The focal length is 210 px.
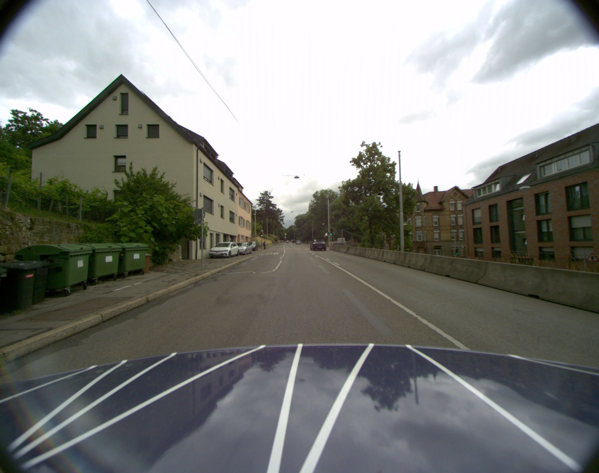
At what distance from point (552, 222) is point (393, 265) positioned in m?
21.1

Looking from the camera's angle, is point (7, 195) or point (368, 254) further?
point (368, 254)

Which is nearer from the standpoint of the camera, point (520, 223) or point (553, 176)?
point (553, 176)

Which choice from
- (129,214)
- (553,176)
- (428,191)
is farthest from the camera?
(428,191)

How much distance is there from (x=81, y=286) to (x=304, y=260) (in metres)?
12.4

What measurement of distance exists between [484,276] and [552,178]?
77.0ft

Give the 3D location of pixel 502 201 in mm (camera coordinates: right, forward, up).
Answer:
(24670, 25771, 4555)

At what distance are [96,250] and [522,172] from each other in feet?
129

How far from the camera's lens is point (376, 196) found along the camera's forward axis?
21.0 meters

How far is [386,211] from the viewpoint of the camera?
24.4 m

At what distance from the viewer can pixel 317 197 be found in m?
55.1

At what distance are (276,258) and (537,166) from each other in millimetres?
28908

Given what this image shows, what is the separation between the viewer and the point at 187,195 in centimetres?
1637

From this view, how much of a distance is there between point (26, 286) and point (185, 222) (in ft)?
24.7

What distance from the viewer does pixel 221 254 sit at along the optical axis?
18.1 m

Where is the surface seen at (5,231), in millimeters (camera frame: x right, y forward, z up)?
(-8043, 5736, 186)

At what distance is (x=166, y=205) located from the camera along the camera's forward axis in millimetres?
11356

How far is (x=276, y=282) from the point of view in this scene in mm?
8410

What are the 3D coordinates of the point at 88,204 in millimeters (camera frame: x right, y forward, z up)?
(-10953, 10841, 1769)

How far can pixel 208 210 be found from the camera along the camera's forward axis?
19.6 metres

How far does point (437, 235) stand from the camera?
147 feet

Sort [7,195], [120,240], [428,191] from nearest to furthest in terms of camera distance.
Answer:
[7,195] < [120,240] < [428,191]

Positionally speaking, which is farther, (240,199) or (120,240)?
(240,199)
